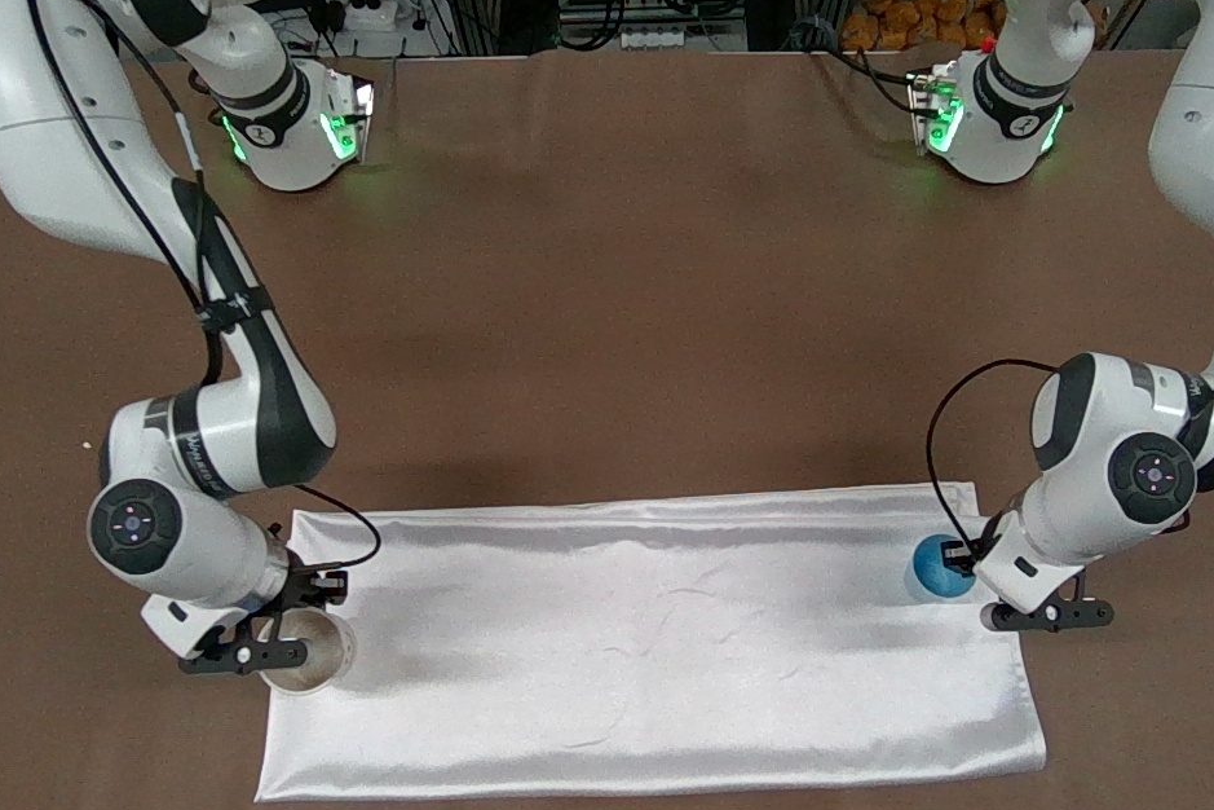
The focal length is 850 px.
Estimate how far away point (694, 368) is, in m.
1.17
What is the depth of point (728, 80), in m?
1.32
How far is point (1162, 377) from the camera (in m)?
0.71
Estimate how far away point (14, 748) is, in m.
1.01
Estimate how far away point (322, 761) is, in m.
1.00
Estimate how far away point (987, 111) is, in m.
1.16
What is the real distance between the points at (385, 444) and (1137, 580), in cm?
97.5
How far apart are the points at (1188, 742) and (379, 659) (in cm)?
96.2
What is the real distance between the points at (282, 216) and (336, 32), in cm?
123.3
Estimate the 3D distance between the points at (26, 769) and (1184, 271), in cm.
163.2
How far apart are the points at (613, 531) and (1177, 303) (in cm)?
85.0
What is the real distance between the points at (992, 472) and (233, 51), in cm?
108.8
